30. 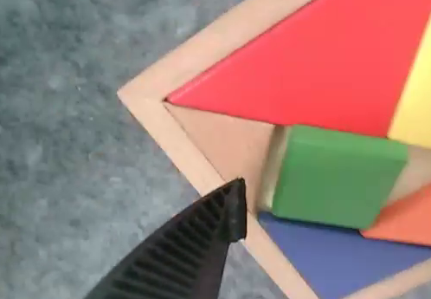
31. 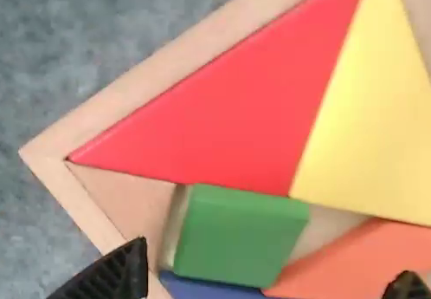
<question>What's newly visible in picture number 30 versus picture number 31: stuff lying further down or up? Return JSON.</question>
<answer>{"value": "down"}</answer>
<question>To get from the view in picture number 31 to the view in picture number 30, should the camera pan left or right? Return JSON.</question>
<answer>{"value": "left"}</answer>
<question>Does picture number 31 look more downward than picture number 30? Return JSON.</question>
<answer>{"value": "no"}</answer>
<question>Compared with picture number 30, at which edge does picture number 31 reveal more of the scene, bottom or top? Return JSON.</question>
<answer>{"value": "top"}</answer>
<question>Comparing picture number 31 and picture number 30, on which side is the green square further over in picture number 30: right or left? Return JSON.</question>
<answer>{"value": "right"}</answer>
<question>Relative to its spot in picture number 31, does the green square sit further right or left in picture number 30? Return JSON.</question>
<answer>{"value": "right"}</answer>
